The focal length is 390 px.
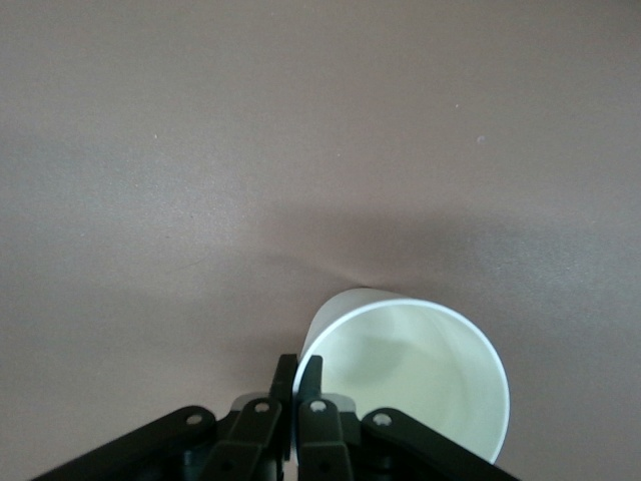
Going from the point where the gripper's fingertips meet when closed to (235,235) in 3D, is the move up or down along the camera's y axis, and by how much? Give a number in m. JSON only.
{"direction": "up", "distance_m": 0.067}

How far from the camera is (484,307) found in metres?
0.217

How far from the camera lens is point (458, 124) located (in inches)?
8.32

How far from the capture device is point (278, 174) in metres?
0.211

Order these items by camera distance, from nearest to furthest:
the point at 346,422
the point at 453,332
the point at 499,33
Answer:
the point at 346,422
the point at 453,332
the point at 499,33

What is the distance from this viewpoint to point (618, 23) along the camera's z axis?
0.688ft

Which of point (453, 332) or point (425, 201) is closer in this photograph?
point (453, 332)

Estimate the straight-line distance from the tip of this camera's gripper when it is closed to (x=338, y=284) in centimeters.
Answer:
6.7

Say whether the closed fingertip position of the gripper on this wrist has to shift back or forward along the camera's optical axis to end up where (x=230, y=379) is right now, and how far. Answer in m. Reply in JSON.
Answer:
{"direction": "forward", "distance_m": 0.053}

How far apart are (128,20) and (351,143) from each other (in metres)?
0.136

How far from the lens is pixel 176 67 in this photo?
0.680ft

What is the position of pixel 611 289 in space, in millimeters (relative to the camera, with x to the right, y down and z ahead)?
(163, 25, 217)

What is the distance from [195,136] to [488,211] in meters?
0.165

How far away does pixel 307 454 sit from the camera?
0.090 m

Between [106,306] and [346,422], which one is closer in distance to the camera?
[346,422]

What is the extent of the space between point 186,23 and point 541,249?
230 mm

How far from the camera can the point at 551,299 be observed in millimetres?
217

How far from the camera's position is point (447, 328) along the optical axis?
17.5 centimetres

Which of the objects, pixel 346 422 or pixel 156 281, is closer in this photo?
pixel 346 422

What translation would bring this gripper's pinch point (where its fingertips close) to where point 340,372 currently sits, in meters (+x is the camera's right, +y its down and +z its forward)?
(0.019, 0.007, 0.048)

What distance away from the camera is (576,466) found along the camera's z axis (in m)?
0.223

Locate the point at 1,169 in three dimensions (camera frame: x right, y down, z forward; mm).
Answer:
(-175, -41, 209)

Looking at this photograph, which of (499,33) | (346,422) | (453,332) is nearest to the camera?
(346,422)

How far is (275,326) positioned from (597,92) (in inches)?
8.62

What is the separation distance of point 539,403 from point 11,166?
0.322 metres

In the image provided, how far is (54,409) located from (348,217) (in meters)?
0.196

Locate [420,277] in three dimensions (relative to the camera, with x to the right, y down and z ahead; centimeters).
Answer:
(5.3, 1.8, 21.5)
